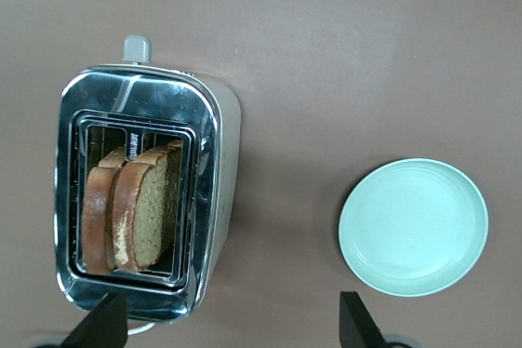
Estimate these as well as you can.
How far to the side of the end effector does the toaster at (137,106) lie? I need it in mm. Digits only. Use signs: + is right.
-94
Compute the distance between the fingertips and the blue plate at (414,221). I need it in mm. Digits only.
409
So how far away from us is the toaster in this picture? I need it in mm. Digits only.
314
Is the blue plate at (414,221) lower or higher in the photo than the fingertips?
higher
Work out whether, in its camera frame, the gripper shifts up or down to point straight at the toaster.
up
